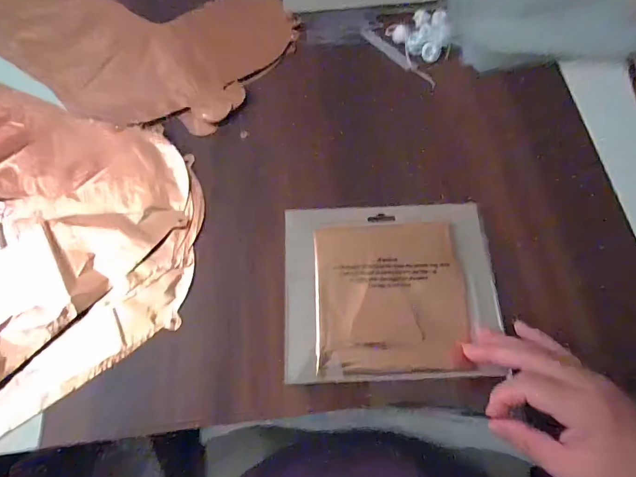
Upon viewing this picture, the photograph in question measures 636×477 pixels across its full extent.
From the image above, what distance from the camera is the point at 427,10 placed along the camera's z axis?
0.443m

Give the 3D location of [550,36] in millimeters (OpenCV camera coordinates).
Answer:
(290, -251, 436)

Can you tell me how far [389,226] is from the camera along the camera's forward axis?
0.350 m

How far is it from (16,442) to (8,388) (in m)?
0.045

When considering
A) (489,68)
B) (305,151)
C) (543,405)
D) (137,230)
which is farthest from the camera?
(489,68)

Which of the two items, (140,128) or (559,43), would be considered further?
(559,43)

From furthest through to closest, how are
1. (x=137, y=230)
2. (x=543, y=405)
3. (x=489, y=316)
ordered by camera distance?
(x=137, y=230) → (x=489, y=316) → (x=543, y=405)

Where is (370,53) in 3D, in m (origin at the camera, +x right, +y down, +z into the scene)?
(0.064, -0.224, 0.432)

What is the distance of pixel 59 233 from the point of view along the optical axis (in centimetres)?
35.5

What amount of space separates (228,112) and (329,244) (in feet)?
0.646

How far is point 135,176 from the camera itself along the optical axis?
37.4 cm

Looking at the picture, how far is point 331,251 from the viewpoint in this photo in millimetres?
337

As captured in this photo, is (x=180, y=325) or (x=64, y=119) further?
(x=64, y=119)

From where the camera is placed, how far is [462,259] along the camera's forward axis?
332mm

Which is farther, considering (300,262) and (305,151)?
(305,151)

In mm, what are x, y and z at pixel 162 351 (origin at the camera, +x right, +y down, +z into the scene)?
(-137, 100, 311)

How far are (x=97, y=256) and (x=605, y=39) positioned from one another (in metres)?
0.631

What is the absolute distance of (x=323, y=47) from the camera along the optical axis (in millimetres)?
436

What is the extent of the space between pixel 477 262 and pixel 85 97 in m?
0.469

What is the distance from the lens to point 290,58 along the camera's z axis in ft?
1.406

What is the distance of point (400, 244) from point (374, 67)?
0.748ft

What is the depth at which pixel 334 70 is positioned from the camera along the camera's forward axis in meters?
0.423

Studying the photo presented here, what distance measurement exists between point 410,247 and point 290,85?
0.773 feet
